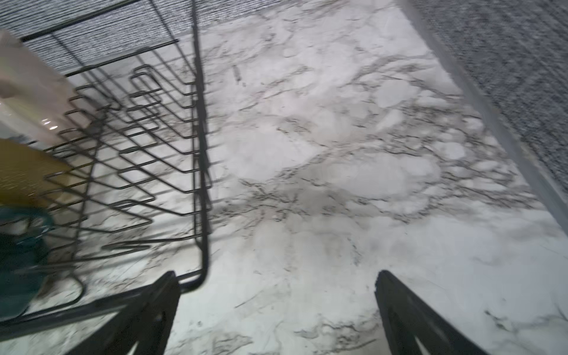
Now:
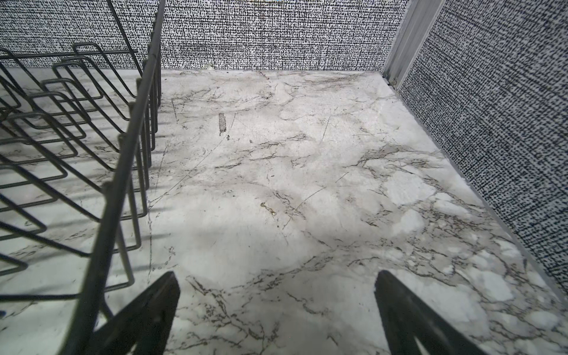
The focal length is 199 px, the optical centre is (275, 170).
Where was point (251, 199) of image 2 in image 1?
[269, 126]
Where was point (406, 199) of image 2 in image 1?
[391, 102]
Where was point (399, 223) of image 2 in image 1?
[383, 121]
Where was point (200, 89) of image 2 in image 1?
[212, 47]
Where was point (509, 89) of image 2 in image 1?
out of view
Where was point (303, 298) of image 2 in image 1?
[311, 179]
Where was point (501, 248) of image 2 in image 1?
[467, 124]
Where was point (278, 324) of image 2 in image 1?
[296, 194]
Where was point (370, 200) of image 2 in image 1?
[361, 109]
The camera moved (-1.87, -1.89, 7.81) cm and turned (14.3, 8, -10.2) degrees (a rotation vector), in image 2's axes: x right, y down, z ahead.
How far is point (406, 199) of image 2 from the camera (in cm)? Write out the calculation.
Same point in image 1: (391, 102)
Lens distortion: small
With the camera's turn undone = (391, 102) rotated by (-14.3, -8, 10.2) degrees = (358, 173)
Parallax in x = 358 - 406 = -48 px
Pixels from centre = 358 - 275 = 83 px
Depth = (focal length * move right - pixels from centre * move ahead) / parallax = (199 * (-1.87) - 83 * 7.81) / (-48) = (-372.13 - 648.23) / (-48) = -1020.36 / (-48) = 21.3 cm
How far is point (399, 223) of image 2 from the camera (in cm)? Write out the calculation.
Same point in image 1: (383, 121)
Lens distortion: small
With the camera's turn undone = (383, 121) rotated by (-14.3, -8, 10.2) degrees = (350, 189)
Parallax in x = 350 - 399 = -49 px
Pixels from centre = 350 - 275 = 75 px
Depth = (focal length * move right - pixels from centre * move ahead) / parallax = (199 * (-1.87) - 75 * 7.81) / (-49) = (-372.13 - 585.75) / (-49) = -957.88 / (-49) = 19.5 cm
